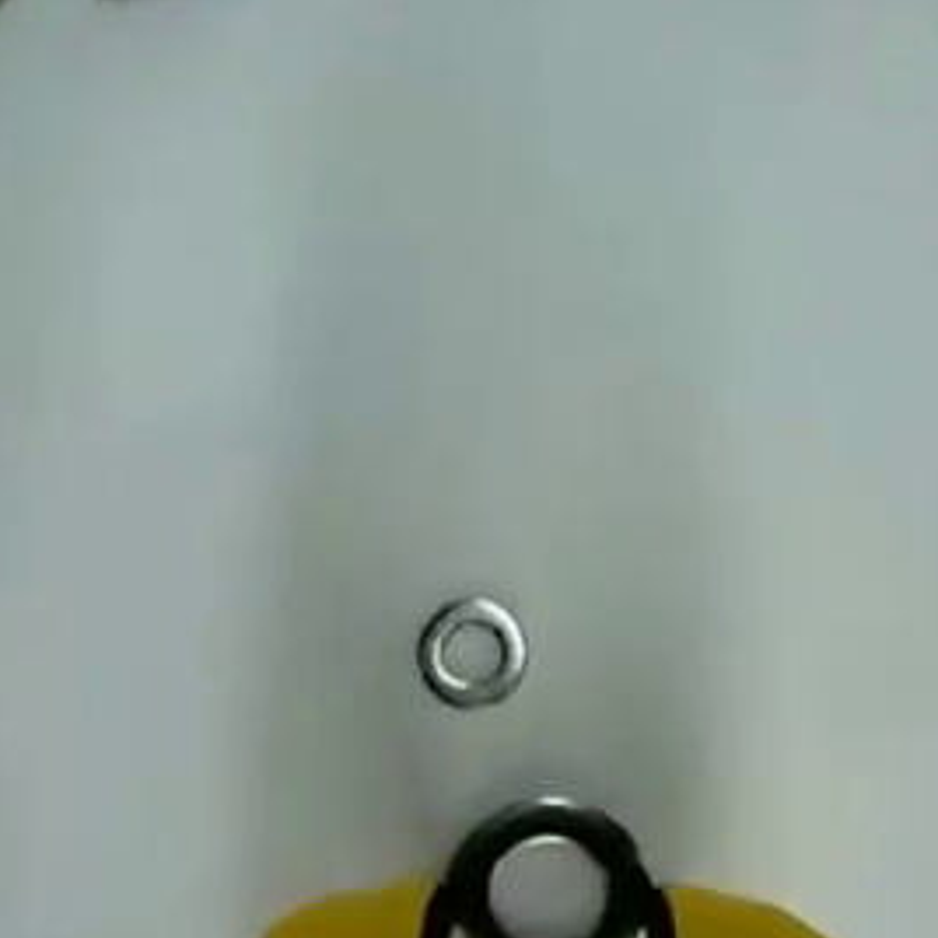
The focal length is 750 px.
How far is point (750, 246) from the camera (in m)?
0.148
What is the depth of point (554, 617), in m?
0.132
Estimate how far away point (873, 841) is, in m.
0.122
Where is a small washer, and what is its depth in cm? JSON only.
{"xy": [470, 645], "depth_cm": 13.1}
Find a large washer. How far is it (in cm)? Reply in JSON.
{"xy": [544, 883], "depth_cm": 12.2}
